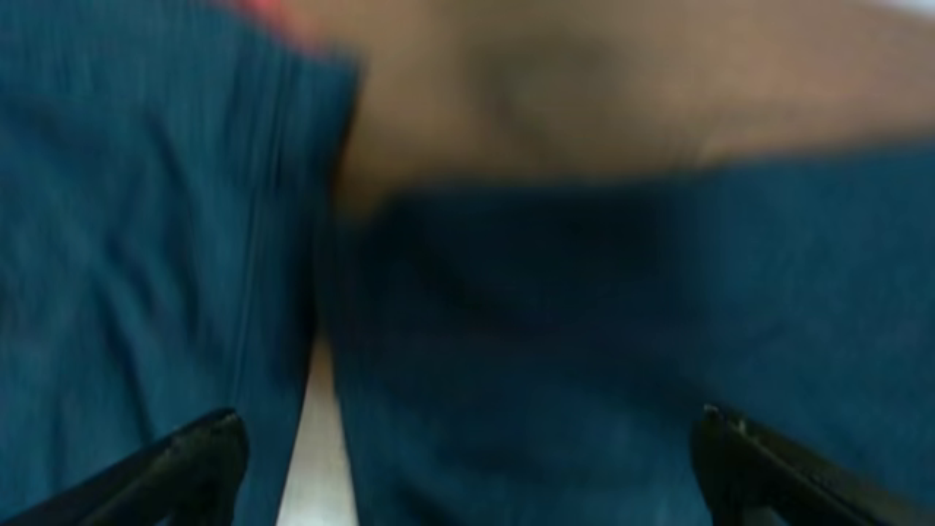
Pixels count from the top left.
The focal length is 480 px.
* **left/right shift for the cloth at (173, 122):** Left: 8.8 cm.
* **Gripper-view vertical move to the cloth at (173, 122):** Up.
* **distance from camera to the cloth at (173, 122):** 14.0 cm.
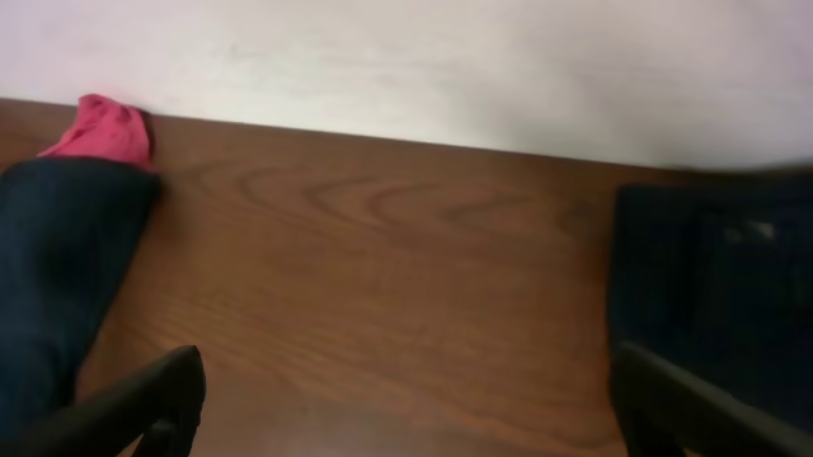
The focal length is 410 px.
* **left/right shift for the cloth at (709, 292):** Right: 28.0 cm.
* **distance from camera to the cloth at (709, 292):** 37.5 cm.
